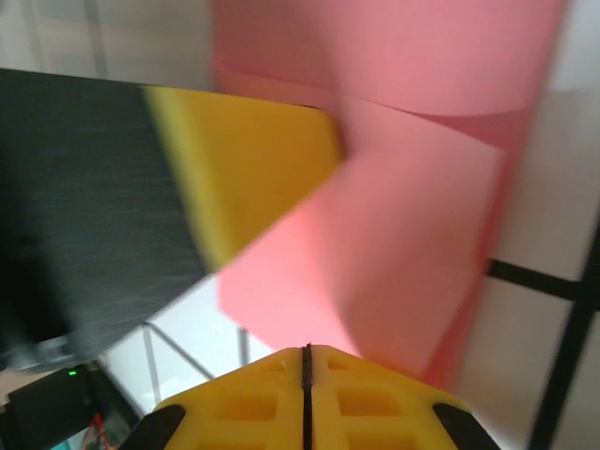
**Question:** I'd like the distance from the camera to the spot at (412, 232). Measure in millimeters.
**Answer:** around 85 millimeters

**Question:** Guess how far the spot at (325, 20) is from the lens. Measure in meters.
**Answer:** around 0.086 meters

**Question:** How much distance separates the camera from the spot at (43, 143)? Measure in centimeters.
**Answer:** around 6.4 centimeters

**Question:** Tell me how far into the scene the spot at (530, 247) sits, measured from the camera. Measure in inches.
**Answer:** around 2.7 inches

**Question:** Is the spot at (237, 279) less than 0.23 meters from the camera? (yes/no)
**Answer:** yes

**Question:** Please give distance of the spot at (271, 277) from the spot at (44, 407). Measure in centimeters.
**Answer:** around 32.1 centimeters

